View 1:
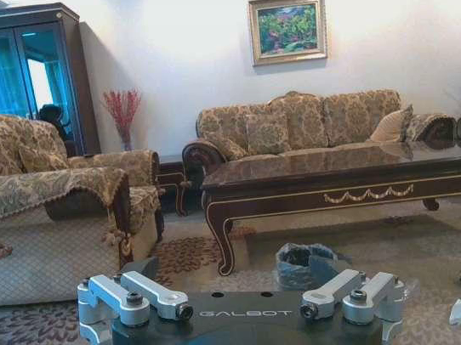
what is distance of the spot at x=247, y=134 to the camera 3.4 metres
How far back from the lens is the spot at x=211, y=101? 3.7 metres
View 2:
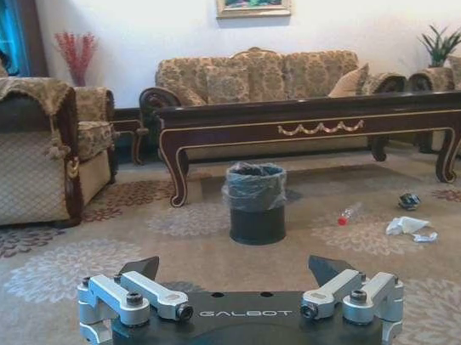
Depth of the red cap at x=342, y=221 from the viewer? 1.4 metres
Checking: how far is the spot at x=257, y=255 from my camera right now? 1.2 metres
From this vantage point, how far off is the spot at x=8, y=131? 1.3 metres
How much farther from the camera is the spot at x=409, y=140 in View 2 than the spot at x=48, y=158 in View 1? 1.4 metres
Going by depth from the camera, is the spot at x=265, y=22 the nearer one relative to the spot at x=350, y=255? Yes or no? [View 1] No
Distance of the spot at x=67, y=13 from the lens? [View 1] 3.3 metres
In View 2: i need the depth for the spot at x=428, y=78 2.7 metres
